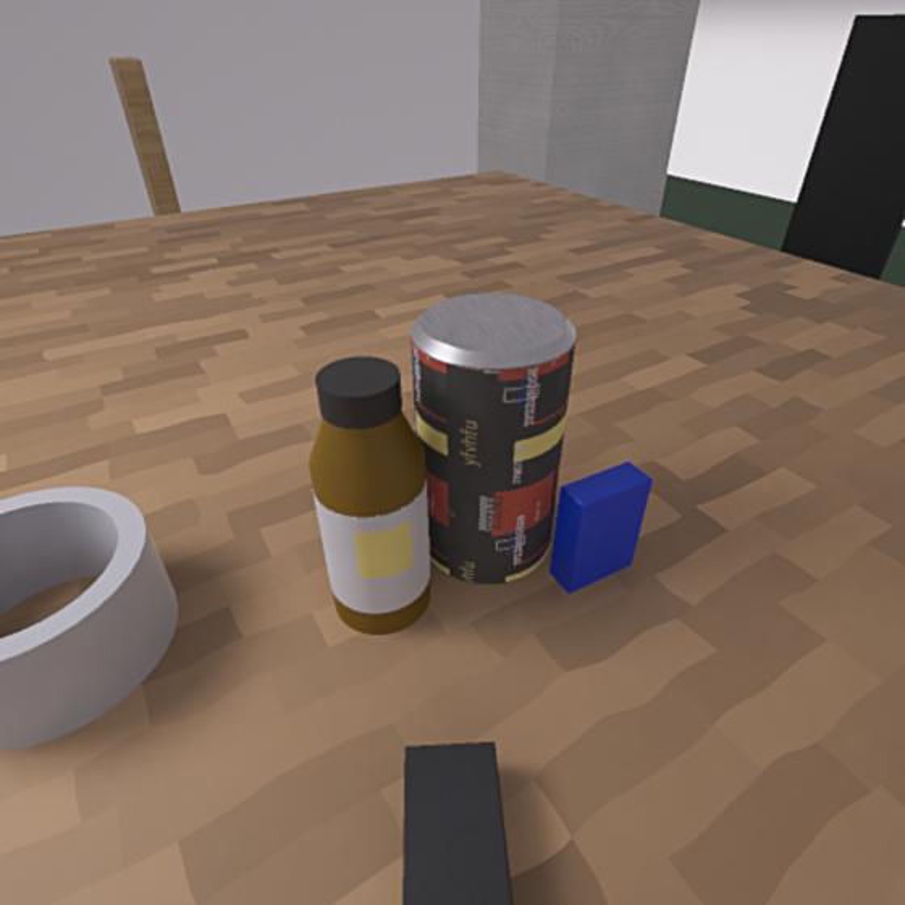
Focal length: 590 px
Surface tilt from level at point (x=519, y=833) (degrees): 0 deg
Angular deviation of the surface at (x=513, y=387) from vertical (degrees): 0 deg
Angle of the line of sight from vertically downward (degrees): 54 deg
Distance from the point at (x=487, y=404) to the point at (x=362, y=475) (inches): 2 in
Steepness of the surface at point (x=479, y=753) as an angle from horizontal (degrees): 0 deg
